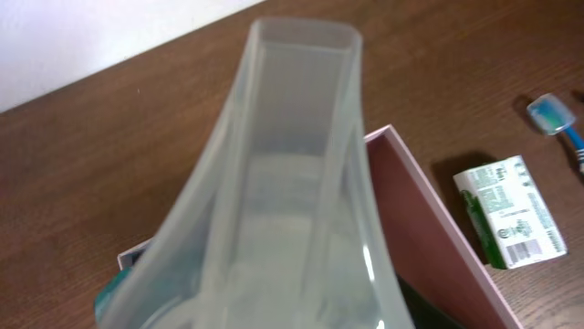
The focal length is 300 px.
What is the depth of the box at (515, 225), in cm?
23.3
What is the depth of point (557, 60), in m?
0.315
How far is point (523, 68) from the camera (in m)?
0.314
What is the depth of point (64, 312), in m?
0.254
